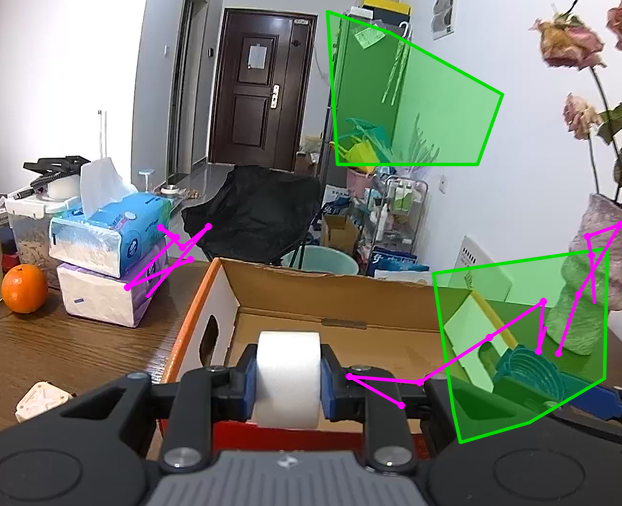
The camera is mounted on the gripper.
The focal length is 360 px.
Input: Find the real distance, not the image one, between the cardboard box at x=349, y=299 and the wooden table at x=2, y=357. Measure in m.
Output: around 0.41 m
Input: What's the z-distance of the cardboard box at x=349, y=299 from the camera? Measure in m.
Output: around 0.43 m
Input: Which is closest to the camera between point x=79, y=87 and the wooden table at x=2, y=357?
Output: the wooden table at x=2, y=357
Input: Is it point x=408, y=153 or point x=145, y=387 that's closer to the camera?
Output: point x=145, y=387
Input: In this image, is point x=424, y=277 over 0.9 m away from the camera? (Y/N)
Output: Y
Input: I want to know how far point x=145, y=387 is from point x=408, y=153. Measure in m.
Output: around 2.49 m
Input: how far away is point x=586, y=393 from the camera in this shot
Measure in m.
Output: around 0.16 m
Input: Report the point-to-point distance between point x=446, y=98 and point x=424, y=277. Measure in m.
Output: around 1.01 m
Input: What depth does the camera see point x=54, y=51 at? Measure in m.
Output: around 1.94 m
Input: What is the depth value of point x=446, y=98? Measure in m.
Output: around 1.79 m
